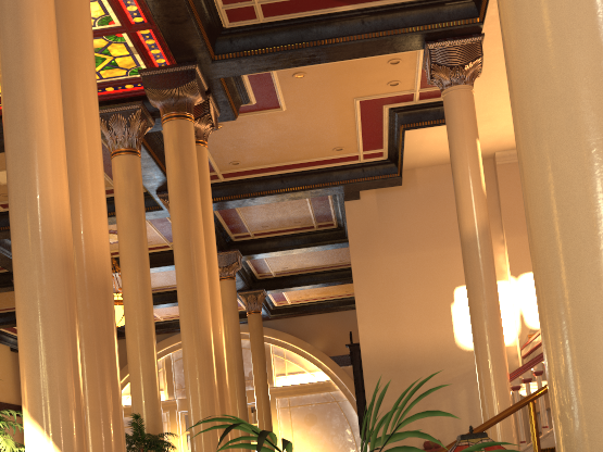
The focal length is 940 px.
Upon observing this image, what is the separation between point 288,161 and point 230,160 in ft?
3.10

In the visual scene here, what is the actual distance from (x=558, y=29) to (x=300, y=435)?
25416 millimetres

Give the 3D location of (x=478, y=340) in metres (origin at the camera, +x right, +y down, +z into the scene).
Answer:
(1.96, 1.25, 10.27)

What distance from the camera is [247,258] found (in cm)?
1974

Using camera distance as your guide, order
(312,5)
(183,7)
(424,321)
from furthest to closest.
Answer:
(424,321) > (312,5) > (183,7)

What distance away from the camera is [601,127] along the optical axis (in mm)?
1871

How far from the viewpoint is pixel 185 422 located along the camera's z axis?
88.5ft

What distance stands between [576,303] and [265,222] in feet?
54.6

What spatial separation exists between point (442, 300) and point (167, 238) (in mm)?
5818

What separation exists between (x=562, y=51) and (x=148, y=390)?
9.54 metres

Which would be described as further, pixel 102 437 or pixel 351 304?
pixel 351 304

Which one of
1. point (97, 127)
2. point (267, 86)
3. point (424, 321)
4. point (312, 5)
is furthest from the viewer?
point (424, 321)

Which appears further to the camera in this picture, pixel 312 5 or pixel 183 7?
pixel 312 5

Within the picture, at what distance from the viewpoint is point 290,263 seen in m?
22.0

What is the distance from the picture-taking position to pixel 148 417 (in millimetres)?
10838

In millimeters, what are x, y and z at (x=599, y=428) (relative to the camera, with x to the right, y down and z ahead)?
(575, 385, 1759)

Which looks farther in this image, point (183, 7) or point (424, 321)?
point (424, 321)

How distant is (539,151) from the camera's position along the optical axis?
195 centimetres

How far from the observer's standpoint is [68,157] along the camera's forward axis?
655cm

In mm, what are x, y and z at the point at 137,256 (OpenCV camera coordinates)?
(-1946, 381, 11359)

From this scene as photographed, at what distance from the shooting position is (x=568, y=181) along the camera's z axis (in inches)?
74.1

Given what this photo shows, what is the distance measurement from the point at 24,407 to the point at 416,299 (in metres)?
11.3

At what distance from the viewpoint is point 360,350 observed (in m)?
16.0
